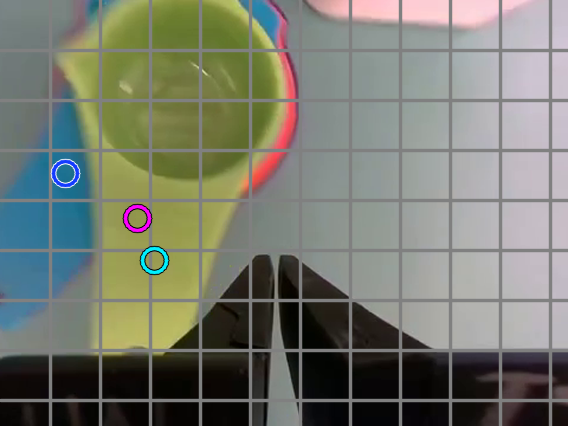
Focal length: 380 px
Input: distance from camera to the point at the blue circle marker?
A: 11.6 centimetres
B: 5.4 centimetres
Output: A
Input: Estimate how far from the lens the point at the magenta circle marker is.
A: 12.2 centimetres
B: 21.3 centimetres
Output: A
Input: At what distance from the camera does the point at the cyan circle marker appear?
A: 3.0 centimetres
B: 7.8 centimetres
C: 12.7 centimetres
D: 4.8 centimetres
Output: C
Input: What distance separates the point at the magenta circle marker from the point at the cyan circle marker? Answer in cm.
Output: 1.6 centimetres
